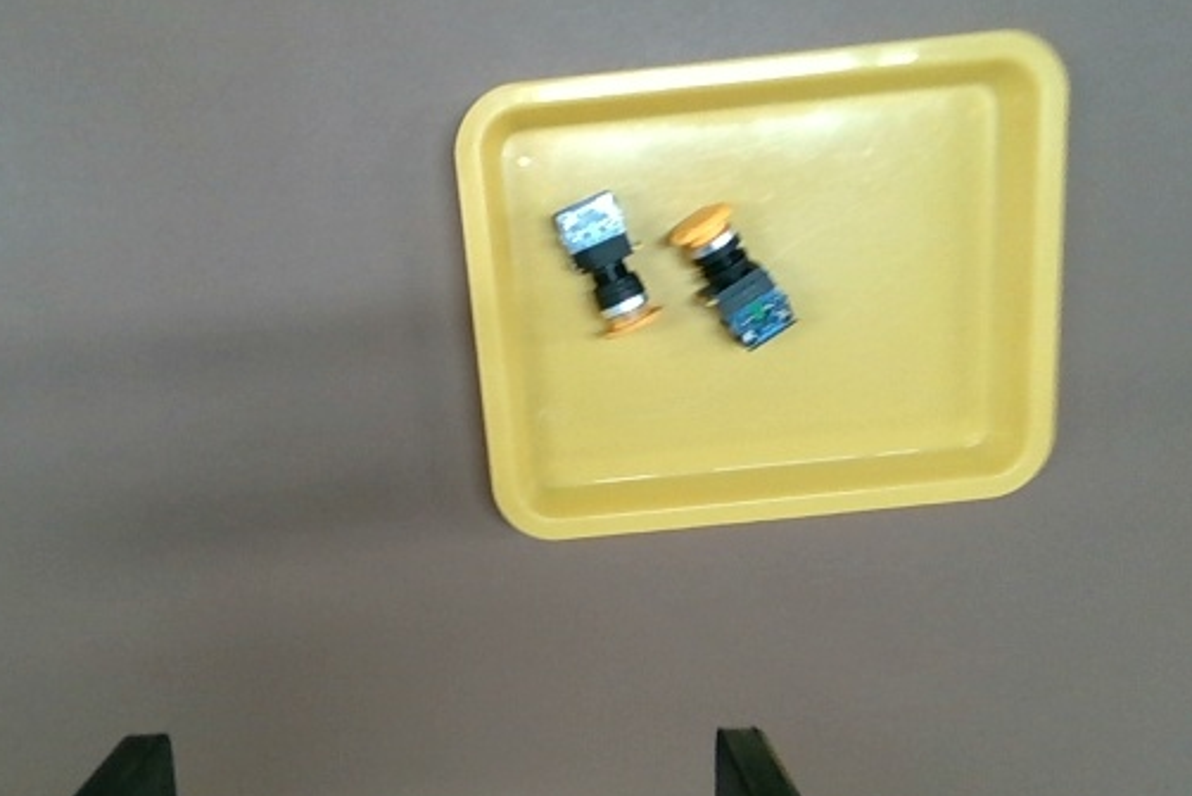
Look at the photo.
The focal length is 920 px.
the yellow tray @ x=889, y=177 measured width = 33.9 centimetres
